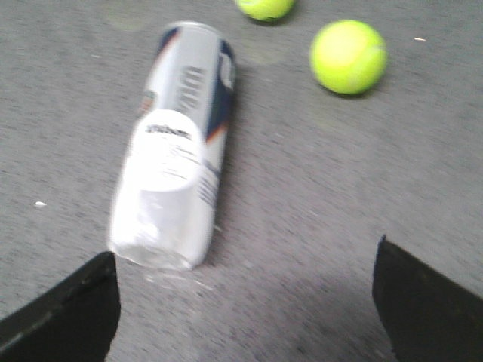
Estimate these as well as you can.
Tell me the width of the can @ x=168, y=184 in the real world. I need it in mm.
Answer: Approximately 75 mm.
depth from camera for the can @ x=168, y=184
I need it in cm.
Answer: Approximately 26.4 cm.
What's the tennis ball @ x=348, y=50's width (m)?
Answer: About 0.070 m.
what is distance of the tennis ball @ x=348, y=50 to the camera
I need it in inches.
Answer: Maybe 13.2 in.
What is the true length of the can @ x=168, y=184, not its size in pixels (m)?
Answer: close to 0.219 m
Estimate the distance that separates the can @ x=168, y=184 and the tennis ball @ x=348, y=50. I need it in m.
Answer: Best guess: 0.201 m.
